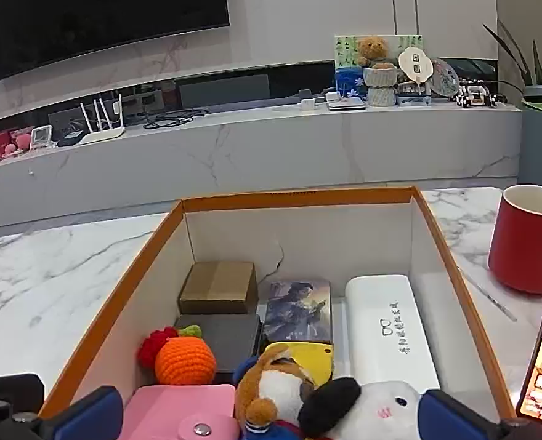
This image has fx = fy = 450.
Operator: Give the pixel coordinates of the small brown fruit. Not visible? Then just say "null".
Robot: null
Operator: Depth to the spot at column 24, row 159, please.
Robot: 184.1 centimetres
